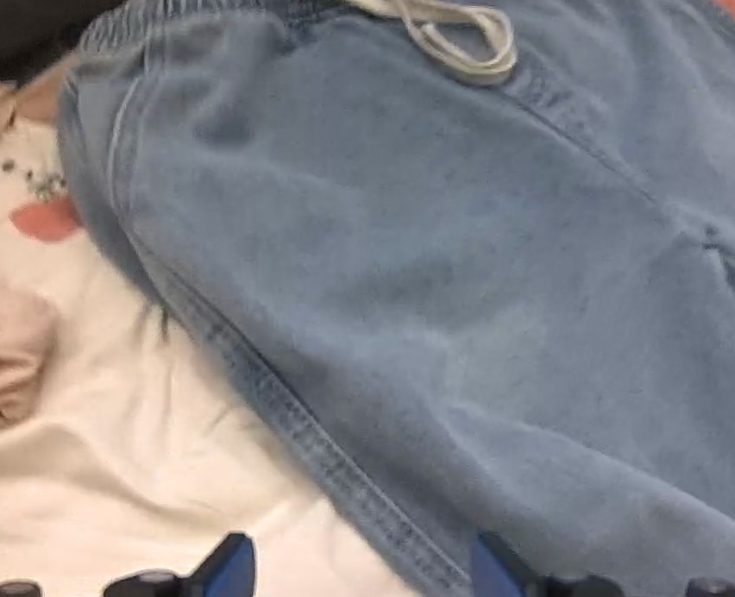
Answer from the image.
Question: Depth estimate for the cream printed bedsheet at (91, 444), please. In inches, please. Say it as you would aloud.
Answer: nine inches

Question: In this picture, how far from the camera is the spot at (725, 93) (inches)? Say it as you would aloud.
Answer: fifteen inches

Question: am i right that the spot at (109, 187) is further from camera than the spot at (681, 201)
(yes/no)
Answer: no

Question: Need to know if the spot at (462, 263) is further from the camera than the spot at (621, 65). (yes/no)
Answer: no

Question: Of the spot at (700, 308) and the spot at (647, 14), which has the smaller depth?
Answer: the spot at (700, 308)

Question: Estimate the distance that separates the spot at (681, 201) and the spot at (700, 308). In inches, please. Say it as you would aloud.
Answer: three inches

